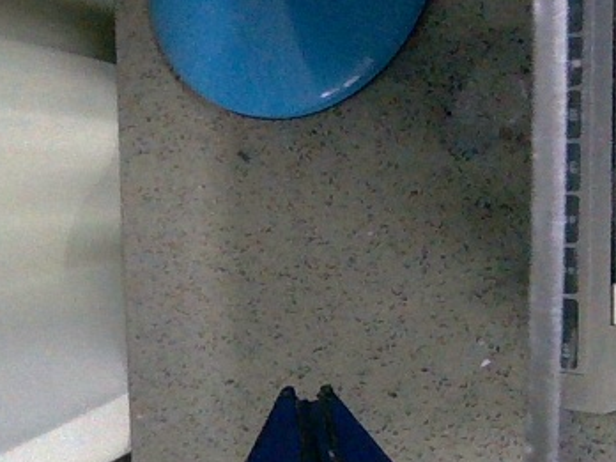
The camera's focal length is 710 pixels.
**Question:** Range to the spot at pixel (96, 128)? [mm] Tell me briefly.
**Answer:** From the lens, the spot at pixel (96, 128) is about 348 millimetres away.

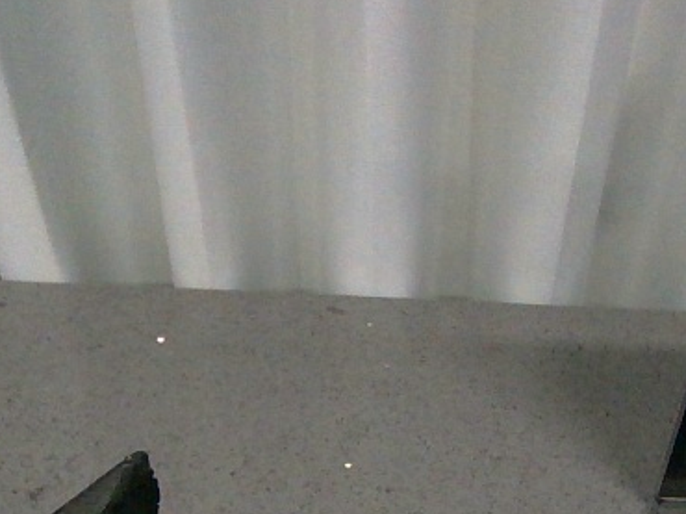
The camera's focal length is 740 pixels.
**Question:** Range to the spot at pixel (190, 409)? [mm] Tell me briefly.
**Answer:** From the lens, the spot at pixel (190, 409) is about 500 millimetres away.

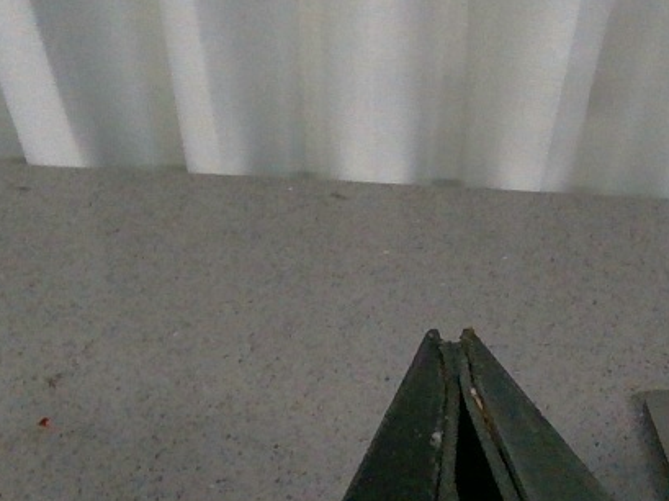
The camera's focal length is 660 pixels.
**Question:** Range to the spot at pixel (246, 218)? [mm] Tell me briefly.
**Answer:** From the lens, the spot at pixel (246, 218) is about 559 millimetres away.

